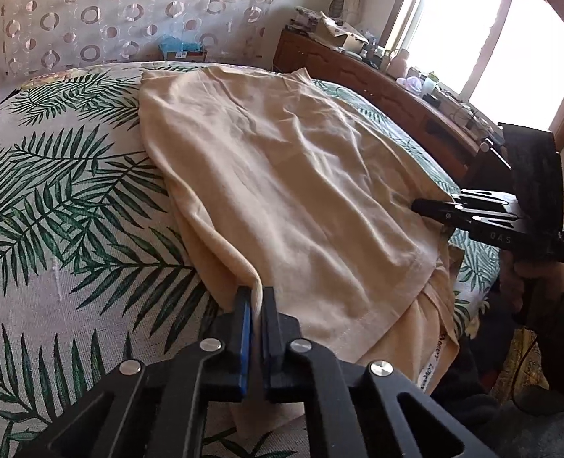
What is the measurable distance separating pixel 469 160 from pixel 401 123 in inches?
17.56

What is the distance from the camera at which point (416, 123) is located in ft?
3.975

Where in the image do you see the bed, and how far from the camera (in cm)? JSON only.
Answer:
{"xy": [52, 202], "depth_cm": 12.4}

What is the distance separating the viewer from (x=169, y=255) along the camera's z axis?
5.34 inches

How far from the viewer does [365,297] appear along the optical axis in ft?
0.481

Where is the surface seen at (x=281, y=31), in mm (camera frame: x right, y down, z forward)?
(43, -1721, 1796)

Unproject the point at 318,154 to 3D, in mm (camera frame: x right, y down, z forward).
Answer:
(32, -64, 217)

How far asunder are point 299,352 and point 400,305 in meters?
0.104

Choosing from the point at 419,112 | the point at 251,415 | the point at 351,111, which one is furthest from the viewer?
the point at 419,112

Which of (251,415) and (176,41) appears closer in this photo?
(251,415)

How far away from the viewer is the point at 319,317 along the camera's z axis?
0.425ft

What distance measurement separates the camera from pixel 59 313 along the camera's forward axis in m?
0.089

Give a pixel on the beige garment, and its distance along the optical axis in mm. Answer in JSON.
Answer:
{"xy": [283, 185], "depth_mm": 186}

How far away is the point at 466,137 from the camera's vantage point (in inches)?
41.88

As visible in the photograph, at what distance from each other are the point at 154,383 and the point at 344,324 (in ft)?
0.332

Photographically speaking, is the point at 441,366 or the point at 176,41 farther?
the point at 176,41

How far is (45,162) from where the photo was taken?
14.2 centimetres

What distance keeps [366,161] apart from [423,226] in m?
0.083

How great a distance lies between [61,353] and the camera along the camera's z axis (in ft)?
0.257
